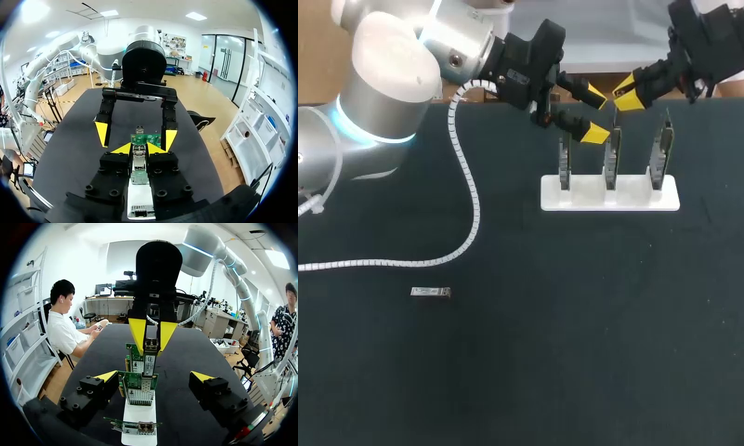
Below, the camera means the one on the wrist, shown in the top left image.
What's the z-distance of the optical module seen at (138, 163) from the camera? 0.11 m, roughly.
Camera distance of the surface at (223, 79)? Somewhere near 2.74 m.
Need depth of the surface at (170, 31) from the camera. It's 3.05 m away.
